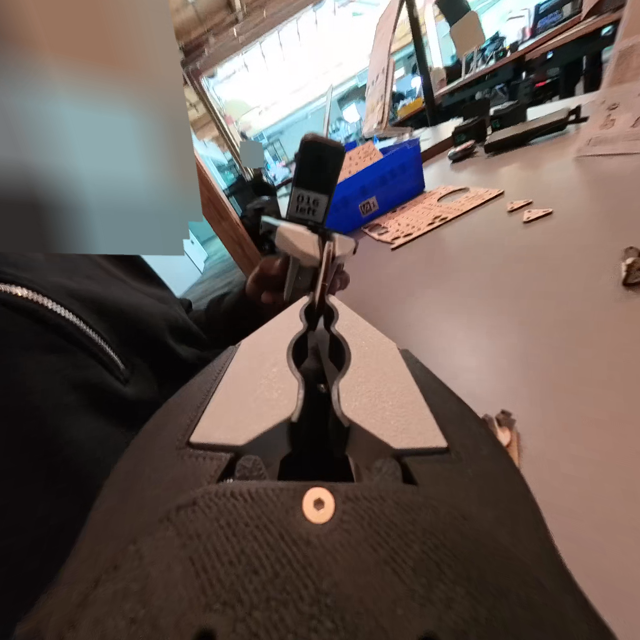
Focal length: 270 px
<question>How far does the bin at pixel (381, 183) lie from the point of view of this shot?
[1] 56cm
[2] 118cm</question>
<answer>1</answer>
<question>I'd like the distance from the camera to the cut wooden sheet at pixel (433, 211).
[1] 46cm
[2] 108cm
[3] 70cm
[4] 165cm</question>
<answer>1</answer>
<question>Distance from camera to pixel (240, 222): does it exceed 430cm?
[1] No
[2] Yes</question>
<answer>1</answer>
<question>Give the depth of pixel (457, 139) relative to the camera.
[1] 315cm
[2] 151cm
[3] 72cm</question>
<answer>3</answer>
